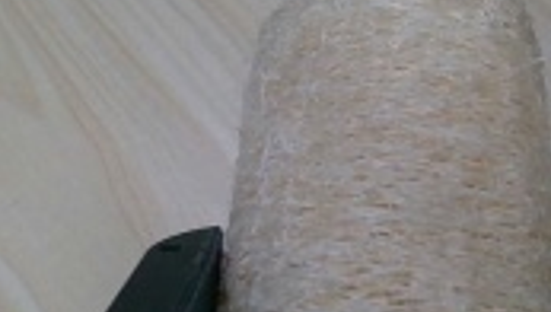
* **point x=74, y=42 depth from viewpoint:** 21cm
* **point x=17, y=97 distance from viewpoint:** 20cm
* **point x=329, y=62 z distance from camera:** 10cm
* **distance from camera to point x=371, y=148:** 9cm
